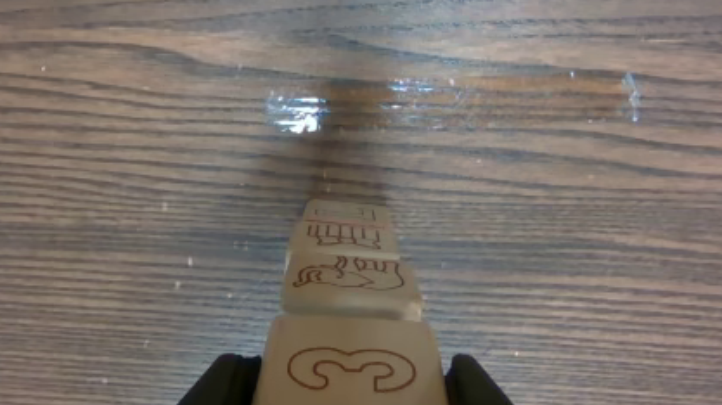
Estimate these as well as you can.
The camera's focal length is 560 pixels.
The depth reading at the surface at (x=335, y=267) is 134 mm.
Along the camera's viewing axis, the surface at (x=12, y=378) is 218 mm out.
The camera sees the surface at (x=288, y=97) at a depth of 198 mm.
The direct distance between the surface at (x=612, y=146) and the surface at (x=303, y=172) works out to 111 mm.
